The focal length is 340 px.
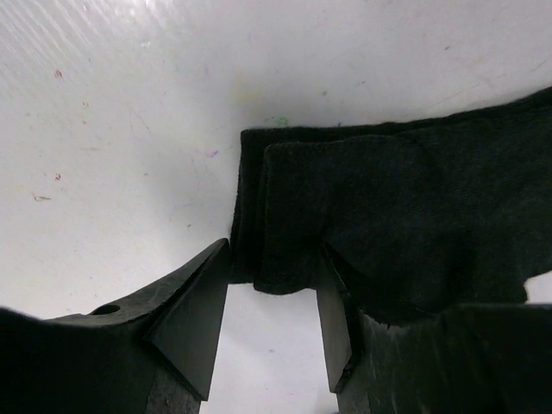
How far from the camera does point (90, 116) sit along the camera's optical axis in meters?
0.123

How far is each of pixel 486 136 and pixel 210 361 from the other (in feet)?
0.422

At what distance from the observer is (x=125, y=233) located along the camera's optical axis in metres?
0.154

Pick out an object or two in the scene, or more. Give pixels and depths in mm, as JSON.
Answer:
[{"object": "table", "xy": [112, 129], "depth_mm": 126}, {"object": "black socks", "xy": [398, 216], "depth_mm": 144}]

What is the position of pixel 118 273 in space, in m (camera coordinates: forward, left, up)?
(0.169, 0.082, -0.034)

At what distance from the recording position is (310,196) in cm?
13.5

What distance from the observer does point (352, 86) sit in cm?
11.9

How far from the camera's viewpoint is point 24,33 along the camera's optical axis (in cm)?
10.8

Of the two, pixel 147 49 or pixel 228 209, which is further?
pixel 228 209

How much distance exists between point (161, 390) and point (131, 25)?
0.106 metres

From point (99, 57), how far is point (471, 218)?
15.8 centimetres

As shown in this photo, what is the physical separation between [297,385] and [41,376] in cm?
21.8

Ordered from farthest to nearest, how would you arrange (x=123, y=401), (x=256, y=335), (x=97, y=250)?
1. (x=256, y=335)
2. (x=97, y=250)
3. (x=123, y=401)

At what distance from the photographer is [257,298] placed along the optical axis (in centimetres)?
18.0

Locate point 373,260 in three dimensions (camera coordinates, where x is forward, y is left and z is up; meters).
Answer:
(0.157, -0.042, -0.026)

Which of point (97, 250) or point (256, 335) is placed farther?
point (256, 335)

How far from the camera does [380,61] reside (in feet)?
0.375

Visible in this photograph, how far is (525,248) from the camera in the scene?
0.154 m
